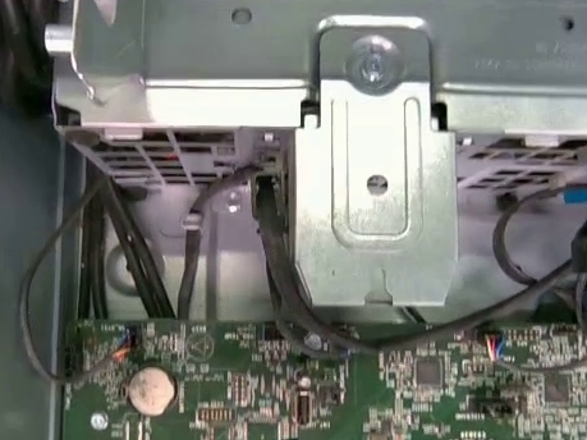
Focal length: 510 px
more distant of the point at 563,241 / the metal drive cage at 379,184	the point at 563,241
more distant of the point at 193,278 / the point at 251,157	the point at 193,278
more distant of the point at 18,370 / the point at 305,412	the point at 305,412
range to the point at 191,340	8.7 inches
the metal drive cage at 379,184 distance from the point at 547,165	3.5 inches
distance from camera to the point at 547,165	8.1 inches
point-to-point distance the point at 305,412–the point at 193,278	3.2 inches
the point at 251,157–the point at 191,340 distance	3.4 inches
